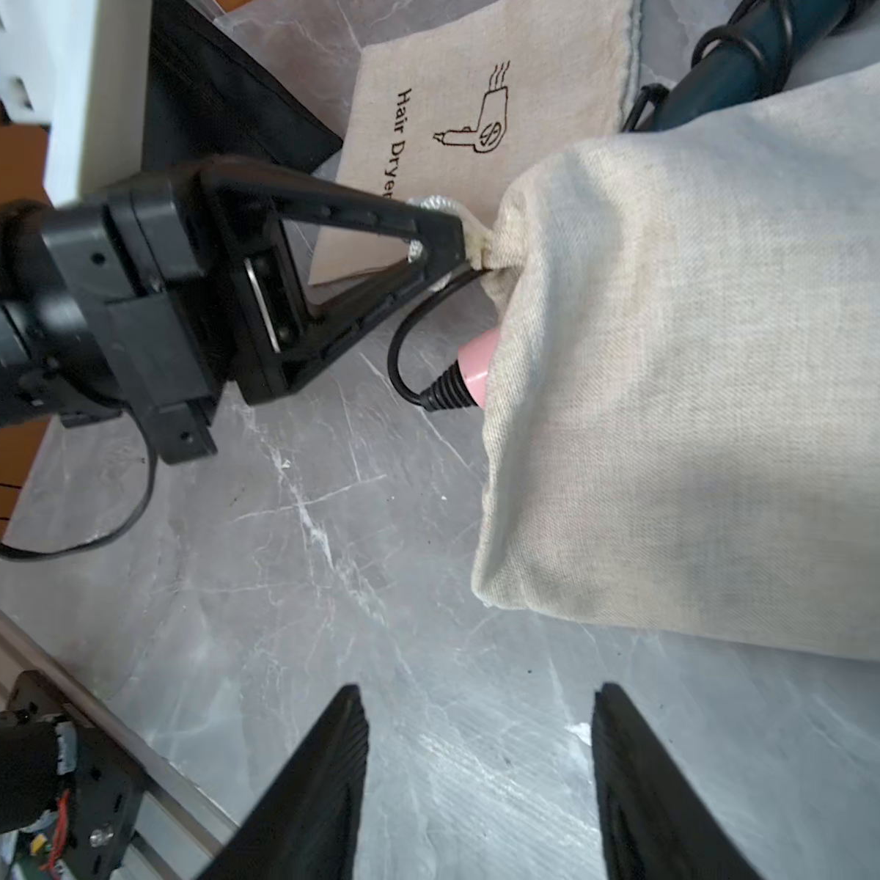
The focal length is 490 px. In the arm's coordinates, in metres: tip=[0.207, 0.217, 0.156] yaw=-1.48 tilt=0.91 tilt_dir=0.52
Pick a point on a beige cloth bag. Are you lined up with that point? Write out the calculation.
Beige cloth bag: pixel (842, 426)
Going straight down, the gripper lands at: (637, 660)
Error right in the picture ~ 0.080 m
Error up in the picture ~ 0.067 m
Picture right, in the arm's axes = (cos(yaw), sin(yaw)) = (cos(-1.48), sin(-1.48)) = (0.091, -0.996)
Picture up, in the arm's axes = (-sin(yaw), cos(yaw)) = (0.996, 0.091)
Move = error right * picture right + error up * picture up = 0.080 * (0.091, -0.996) + 0.067 * (0.996, 0.091) = (0.074, -0.074) m
New position = tip + move = (0.207, 0.217) + (0.074, -0.074) = (0.281, 0.143) m
Length of the move = sqrt(0.074**2 + (-0.074)**2) = 0.105 m
Lined up (within 0.02 m)? 0.105 >= 0.02, so no
